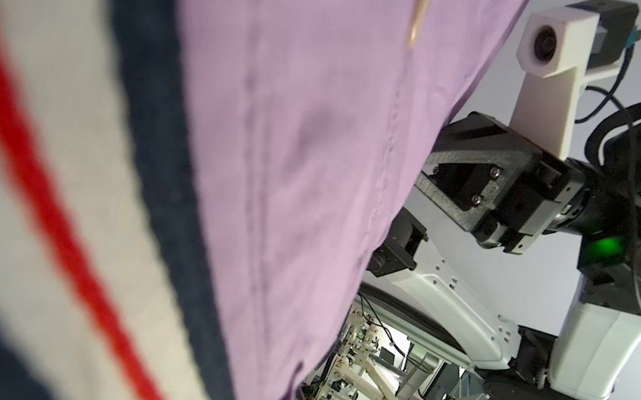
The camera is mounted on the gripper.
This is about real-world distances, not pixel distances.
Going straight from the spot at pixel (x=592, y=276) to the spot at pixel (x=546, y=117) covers 17 cm.
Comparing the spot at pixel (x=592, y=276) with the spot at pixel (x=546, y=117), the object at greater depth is the spot at pixel (x=592, y=276).
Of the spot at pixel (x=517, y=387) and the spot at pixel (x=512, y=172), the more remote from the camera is the spot at pixel (x=517, y=387).
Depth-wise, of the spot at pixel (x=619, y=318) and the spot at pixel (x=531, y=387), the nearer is the spot at pixel (x=619, y=318).
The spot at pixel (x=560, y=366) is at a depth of 47 cm.
